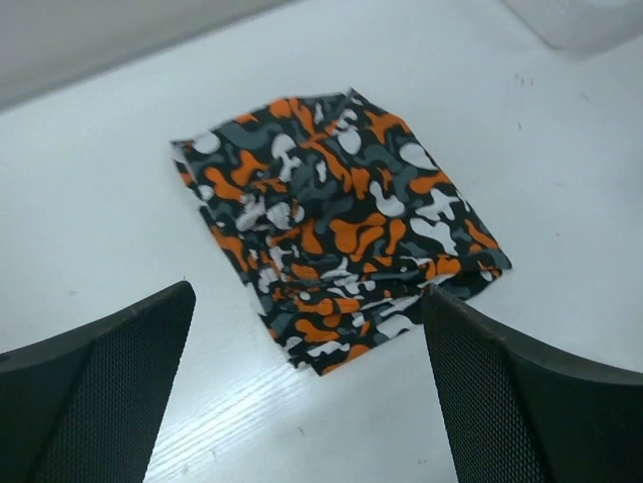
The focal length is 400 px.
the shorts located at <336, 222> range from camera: 18 in
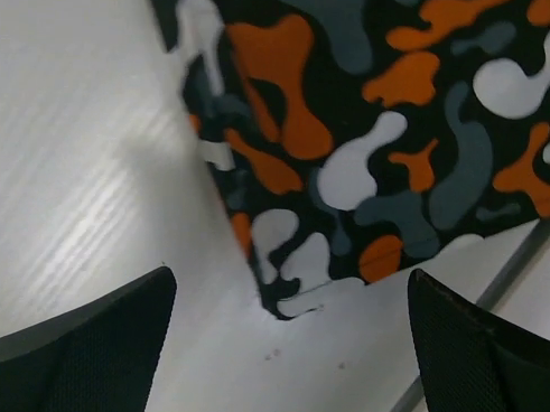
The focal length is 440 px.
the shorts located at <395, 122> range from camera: 8 in
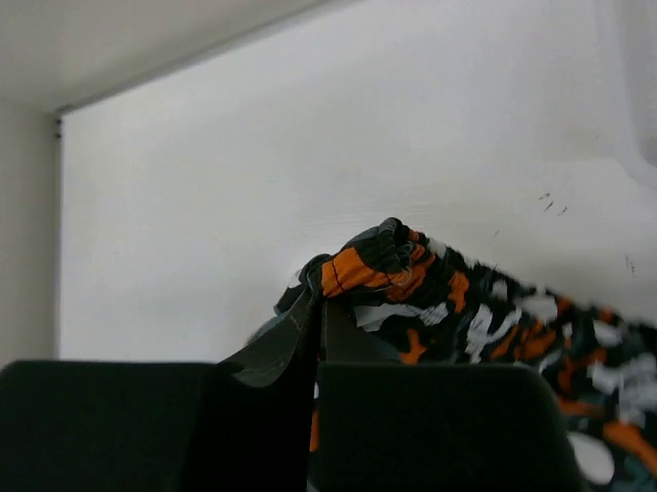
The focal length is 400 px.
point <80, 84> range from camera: 28 in
